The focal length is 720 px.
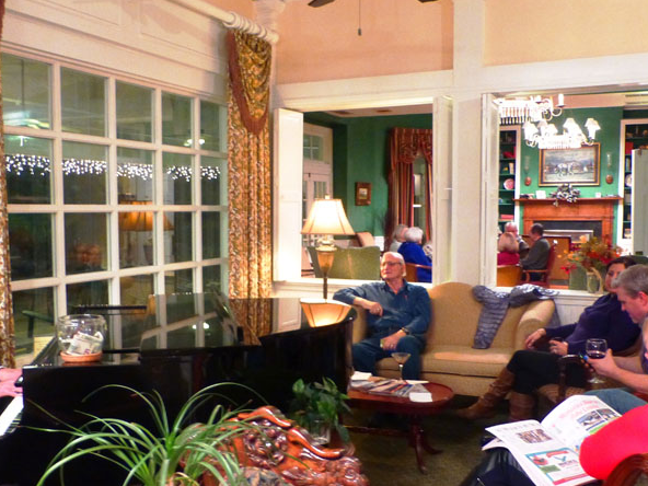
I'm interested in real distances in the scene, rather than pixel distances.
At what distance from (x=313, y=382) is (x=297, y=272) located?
3.27m

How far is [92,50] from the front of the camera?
4435 millimetres

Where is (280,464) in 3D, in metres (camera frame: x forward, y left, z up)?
(1.73, 0.10, -0.54)

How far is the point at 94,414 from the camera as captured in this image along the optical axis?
97.1 inches

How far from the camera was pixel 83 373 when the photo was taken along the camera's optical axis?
2.48 meters

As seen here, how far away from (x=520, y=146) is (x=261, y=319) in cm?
950

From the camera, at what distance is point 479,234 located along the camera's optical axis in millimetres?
5690

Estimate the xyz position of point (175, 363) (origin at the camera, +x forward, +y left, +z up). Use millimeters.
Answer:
(2603, 539, -440)

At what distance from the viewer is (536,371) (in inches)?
173

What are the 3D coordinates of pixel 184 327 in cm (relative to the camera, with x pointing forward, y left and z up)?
(324, 63, -38)

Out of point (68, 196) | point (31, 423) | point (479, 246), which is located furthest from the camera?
point (479, 246)

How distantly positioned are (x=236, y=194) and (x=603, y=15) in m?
3.01

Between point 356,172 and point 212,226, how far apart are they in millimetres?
5654

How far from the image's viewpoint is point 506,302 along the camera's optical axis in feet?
17.7

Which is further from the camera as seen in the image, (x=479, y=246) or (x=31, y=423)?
(x=479, y=246)

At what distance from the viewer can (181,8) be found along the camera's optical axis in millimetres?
5215

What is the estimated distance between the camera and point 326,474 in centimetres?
168

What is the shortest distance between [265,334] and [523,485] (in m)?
1.31

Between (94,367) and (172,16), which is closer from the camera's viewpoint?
(94,367)

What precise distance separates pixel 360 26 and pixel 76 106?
2574mm

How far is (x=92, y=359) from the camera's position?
2.60m

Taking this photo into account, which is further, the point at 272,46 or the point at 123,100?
the point at 272,46

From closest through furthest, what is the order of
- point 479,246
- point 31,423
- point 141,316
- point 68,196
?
point 31,423 → point 141,316 → point 68,196 → point 479,246
